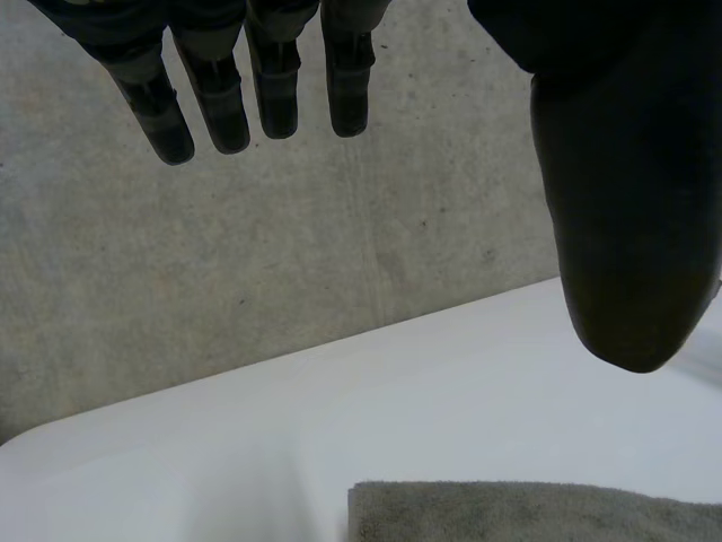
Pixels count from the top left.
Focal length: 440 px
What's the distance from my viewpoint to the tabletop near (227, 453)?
around 0.474 m
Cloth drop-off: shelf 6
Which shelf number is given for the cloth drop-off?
The cloth drop-off is shelf 6.
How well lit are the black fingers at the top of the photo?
Very dark, with little detail.
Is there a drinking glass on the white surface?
No, there is no drinking glass in view on the white surface.
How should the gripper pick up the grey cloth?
Pinch a fold or edge of the cloth gently and lift it slowly.
